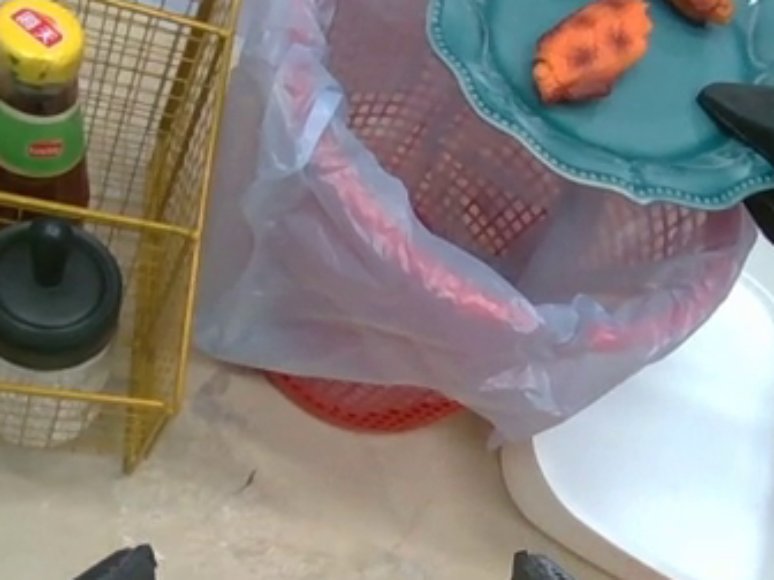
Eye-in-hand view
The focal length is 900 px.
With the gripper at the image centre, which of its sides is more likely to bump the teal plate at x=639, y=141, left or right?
right
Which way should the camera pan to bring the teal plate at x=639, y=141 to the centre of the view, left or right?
right
